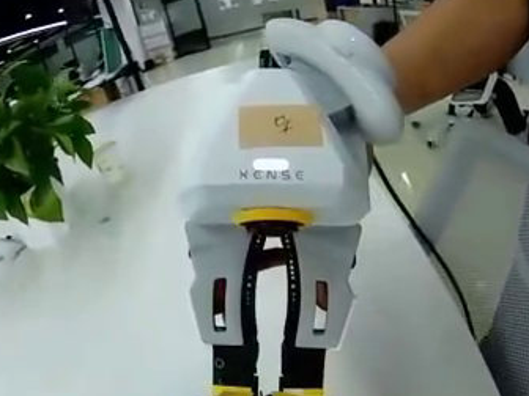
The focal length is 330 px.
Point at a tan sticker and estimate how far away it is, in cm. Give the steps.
Location: (282, 124)
Endpoints: (238, 127), (320, 124)
Size in pixels = sqrt((320 - 238)^2 + (127 - 124)^2) = 82 px
Actual size ≈ 2.5 cm
Distance = focal length * actual size / size in pixels = 330 * 2.5 / 82 = 10.1 cm
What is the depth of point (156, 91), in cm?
136.8
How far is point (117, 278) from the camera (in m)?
0.450
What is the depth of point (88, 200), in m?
0.666
